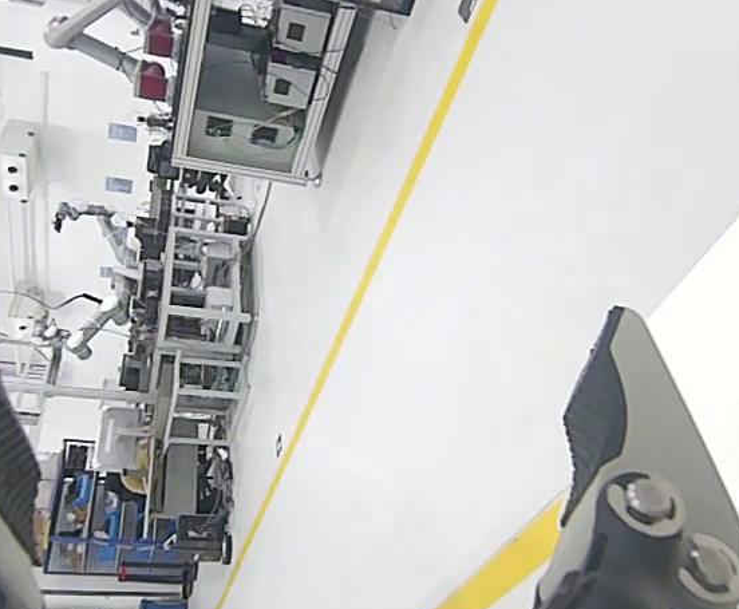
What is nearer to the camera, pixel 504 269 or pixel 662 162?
pixel 662 162

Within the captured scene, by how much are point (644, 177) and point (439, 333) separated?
3.086 ft

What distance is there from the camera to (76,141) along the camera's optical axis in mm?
8615

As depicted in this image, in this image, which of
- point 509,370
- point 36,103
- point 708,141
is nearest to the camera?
point 708,141

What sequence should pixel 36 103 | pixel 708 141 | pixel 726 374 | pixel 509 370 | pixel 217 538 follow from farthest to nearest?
pixel 36 103
pixel 217 538
pixel 509 370
pixel 708 141
pixel 726 374

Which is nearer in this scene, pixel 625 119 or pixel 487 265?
pixel 625 119

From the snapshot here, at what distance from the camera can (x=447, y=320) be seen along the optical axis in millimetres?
2175

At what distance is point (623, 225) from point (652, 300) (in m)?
0.191

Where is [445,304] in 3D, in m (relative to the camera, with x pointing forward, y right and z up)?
(2.204, 0.251, 0.001)

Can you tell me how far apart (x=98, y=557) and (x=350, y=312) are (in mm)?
4780

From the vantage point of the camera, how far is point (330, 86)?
3416 millimetres

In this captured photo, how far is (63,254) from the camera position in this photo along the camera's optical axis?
9.173 meters

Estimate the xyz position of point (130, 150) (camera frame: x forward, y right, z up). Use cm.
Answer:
(887.8, -344.4, 223.1)

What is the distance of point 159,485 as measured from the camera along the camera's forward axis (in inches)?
211.21

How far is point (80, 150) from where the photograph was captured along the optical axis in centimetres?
868.3

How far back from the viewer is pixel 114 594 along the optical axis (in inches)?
255.23

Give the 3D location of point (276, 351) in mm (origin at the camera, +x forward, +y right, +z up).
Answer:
(4394, -638, -323)

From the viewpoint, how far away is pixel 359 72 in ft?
10.832

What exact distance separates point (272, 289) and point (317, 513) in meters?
1.944

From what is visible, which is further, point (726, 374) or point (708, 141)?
point (708, 141)

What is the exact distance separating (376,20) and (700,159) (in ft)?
7.373

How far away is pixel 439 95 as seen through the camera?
2.402 meters

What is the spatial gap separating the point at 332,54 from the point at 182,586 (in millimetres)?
5464
